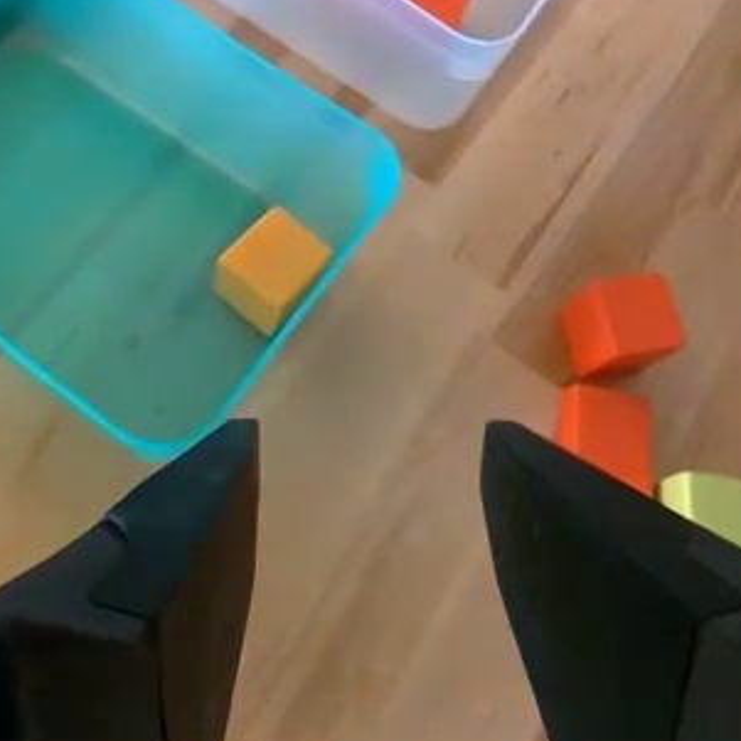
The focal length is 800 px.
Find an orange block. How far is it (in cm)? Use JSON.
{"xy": [272, 264], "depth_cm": 27.4}
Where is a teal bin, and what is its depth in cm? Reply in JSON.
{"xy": [331, 119], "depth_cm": 26.3}
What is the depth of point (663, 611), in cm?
6.4
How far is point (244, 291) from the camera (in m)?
0.275
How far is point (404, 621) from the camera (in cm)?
26.3
